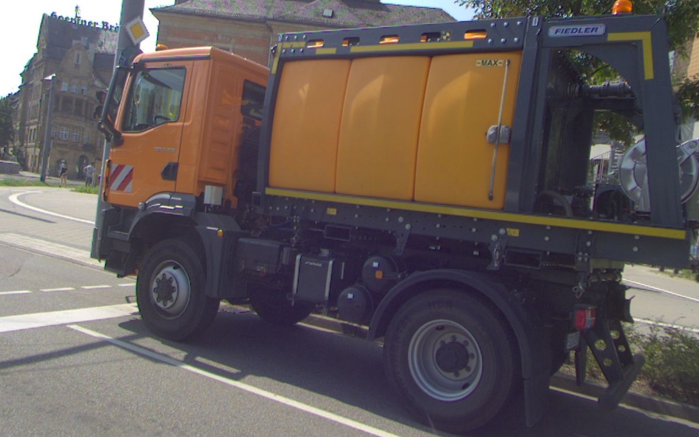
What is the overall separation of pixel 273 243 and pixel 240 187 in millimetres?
2039

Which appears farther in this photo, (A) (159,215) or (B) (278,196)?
(A) (159,215)

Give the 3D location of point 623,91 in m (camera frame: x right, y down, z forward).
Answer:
(2.53, -1.14, 5.86)

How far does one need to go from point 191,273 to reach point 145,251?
1.37 m

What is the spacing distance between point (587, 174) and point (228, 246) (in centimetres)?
370

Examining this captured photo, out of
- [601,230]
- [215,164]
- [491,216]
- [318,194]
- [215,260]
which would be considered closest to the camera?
[601,230]

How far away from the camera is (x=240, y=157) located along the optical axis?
673cm

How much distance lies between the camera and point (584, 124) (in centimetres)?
647

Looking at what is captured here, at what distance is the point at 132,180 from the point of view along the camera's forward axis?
6688 mm

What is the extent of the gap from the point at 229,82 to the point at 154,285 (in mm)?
2229

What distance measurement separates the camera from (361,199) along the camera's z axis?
5.17 metres

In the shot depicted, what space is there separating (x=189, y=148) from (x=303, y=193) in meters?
1.57

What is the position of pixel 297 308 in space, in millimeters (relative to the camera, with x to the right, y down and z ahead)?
(-670, 1102, 7788)

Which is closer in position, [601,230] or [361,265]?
[601,230]

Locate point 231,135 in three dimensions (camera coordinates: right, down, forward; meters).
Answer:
(-1.29, -0.86, 6.55)

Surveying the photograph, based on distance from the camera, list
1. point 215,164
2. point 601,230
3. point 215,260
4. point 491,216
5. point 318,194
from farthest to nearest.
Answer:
point 215,164 > point 215,260 > point 318,194 > point 491,216 > point 601,230

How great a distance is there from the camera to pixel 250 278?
6.43 m

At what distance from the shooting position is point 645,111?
18.8 ft

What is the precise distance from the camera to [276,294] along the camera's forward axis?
22.2 feet

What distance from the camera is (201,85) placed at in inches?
247

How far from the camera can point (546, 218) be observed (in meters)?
4.49

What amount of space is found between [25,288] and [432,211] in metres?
5.89

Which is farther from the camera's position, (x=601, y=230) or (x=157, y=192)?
(x=157, y=192)
